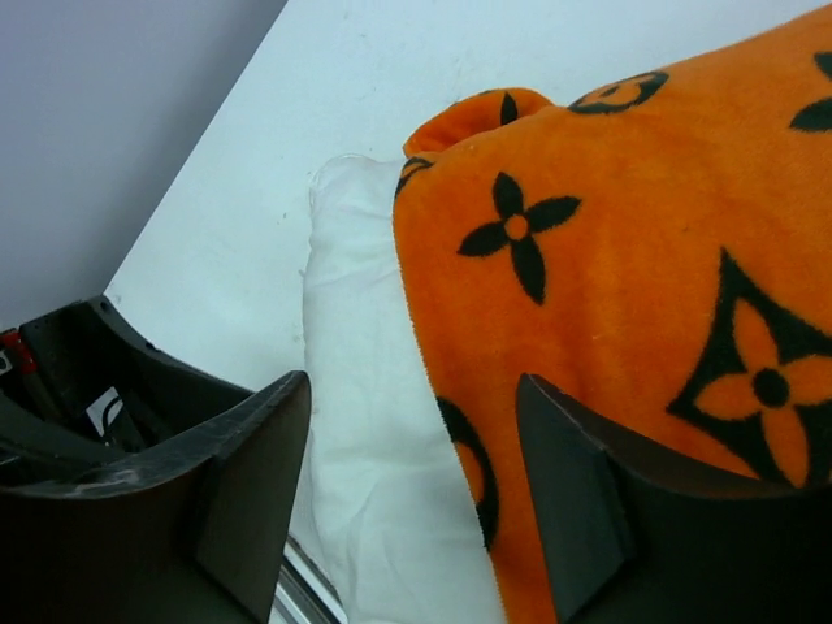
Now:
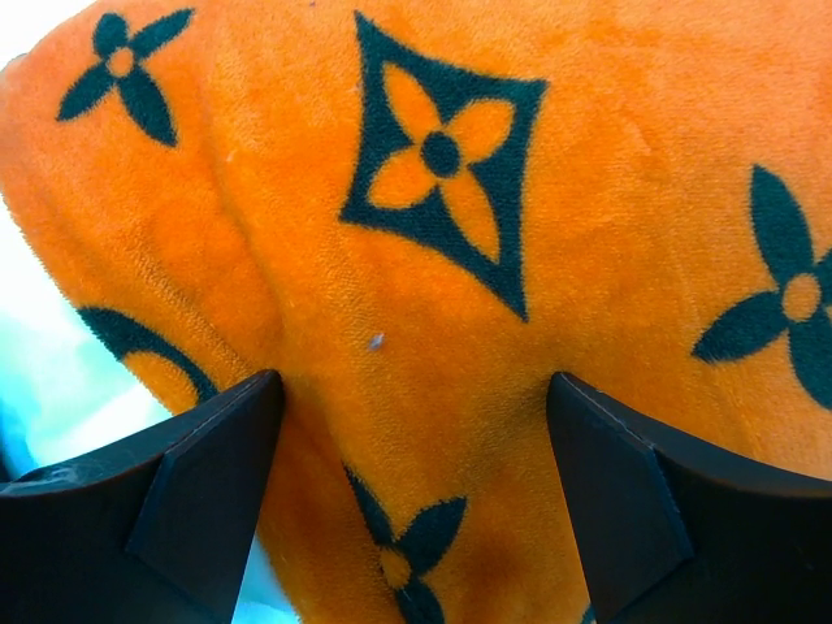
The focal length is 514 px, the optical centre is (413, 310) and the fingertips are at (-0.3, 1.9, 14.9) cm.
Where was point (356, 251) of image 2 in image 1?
[673, 438]
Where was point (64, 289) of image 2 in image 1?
[431, 378]
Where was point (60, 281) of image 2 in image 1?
[430, 372]
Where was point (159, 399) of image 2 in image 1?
[467, 481]
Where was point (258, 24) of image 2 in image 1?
[635, 234]
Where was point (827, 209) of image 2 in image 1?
out of view
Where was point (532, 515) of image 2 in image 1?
out of view
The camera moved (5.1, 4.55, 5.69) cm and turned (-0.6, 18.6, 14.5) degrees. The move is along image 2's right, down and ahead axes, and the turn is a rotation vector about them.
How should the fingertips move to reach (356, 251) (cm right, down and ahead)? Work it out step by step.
In image 1: (673, 438)
Lens distortion: small
With the camera's turn undone = (673, 438) rotated by (0.6, -18.6, -14.5) degrees = (508, 377)
Disparity in x = 508 - 356 = 152 px
Pixels from centre = 508 - 413 = 95 px
Depth = (focal length × move right - pixels from centre × move ahead) / disparity = (514 × 5.1 - 95 × 5.69) / 152 = (2621.4 - 540.55) / 152 = 2080.85 / 152 = 13.7 cm
Right of the camera = (x - centre x) × depth / focal length = (356 - 413) × 13.7 / 514 = -1.5 cm
Down from the camera = (y - centre y) × depth / focal length = (251 - 310) × 13.7 / 514 = -1.6 cm
From the fingertips = (right, down, depth) - fingertips = (-1.5, -1.6, 13.7) - (-0.3, 1.9, 14.9) = (-1.2, -3.5, -1.2) cm
Between the fingers? no
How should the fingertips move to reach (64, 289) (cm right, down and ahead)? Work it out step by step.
In image 1: (431, 378)
Lens distortion: small
With the camera's turn undone = (431, 378) rotated by (0.6, -18.6, -14.5) degrees = (279, 390)
Disparity in x = 279 - 64 = 215 px
Pixels from centre = 279 - 413 = -134 px
Depth = (focal length × move right - pixels from centre × move ahead) / disparity = (514 × 5.1 - (-134) × 5.69) / 215 = (2621.4 - (-762.46)) / 215 = 3383.86 / 215 = 15.7 cm
Right of the camera ≈ -10.8 cm
Down from the camera ≈ -0.7 cm
From the fingertips = (right, down, depth) - fingertips = (-10.8, -0.7, 15.7) - (-0.3, 1.9, 14.9) = (-10.5, -2.6, 0.8) cm
Between the fingers? no
